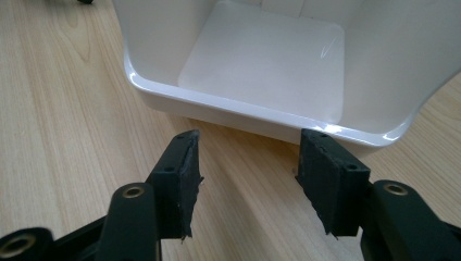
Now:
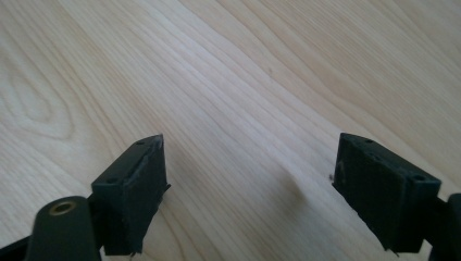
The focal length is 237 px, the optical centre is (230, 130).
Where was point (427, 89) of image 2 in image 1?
out of view
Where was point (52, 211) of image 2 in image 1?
on the gripper
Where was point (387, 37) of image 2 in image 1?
out of view
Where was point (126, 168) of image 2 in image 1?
on the gripper
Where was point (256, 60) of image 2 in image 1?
out of view
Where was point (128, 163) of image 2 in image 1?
on the gripper
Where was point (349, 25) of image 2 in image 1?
out of view
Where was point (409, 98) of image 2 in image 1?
out of view
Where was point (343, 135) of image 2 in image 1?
on the gripper
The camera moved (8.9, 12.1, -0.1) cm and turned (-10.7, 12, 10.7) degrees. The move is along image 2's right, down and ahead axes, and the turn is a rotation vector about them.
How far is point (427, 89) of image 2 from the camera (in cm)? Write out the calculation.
Same point in image 1: out of view, so can't triangulate
Depth ≈ 16.1 cm
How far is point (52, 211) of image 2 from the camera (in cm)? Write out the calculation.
Same point in image 1: it moves with the camera, so can't triangulate
Depth ≈ 5.8 cm
